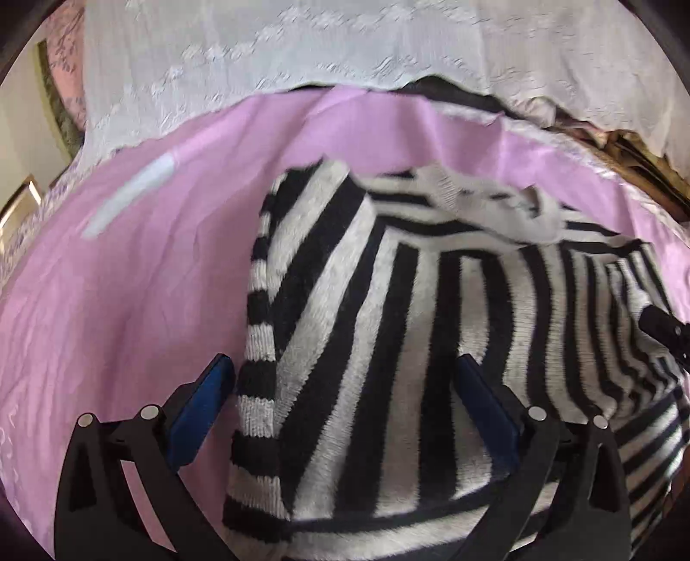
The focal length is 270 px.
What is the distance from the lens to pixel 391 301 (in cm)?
13.5

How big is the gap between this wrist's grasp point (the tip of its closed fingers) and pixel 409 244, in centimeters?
8.1

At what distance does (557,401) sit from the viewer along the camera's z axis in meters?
0.09

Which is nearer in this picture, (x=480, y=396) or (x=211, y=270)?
(x=480, y=396)

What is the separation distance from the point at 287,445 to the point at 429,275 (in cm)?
11.5

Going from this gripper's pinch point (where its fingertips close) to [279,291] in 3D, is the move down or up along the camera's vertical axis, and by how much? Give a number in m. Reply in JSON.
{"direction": "up", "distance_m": 0.031}

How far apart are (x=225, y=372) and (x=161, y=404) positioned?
54 mm

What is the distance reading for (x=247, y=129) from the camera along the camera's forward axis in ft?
0.98

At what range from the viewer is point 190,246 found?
0.17 metres

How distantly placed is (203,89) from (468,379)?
0.61 meters

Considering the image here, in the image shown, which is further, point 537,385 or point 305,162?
point 305,162

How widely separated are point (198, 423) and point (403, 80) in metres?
0.54

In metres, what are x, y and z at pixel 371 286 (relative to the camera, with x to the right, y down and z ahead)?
(0.015, 0.002, 0.139)

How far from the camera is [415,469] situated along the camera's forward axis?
8.4 cm

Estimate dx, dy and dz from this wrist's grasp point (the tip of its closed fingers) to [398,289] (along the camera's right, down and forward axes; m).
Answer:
(0.030, -0.031, 0.010)

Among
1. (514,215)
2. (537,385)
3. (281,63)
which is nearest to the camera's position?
(537,385)

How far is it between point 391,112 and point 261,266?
0.30 metres

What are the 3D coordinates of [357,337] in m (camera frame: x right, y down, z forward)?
(0.007, 0.025, 0.121)

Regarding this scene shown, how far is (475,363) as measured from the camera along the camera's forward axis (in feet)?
0.31

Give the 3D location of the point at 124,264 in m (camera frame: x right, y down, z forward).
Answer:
(-0.184, -0.016, 0.167)

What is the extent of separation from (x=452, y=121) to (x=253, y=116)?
284 millimetres

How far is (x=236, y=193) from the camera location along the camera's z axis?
0.705ft

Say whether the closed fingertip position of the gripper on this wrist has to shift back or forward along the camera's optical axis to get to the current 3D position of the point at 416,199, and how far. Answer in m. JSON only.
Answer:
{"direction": "forward", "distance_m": 0.060}

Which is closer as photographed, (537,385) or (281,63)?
(537,385)

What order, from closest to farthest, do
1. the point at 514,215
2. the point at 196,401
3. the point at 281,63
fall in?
the point at 196,401
the point at 514,215
the point at 281,63

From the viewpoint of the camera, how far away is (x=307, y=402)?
3.88 inches

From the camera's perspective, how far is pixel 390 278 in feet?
0.47
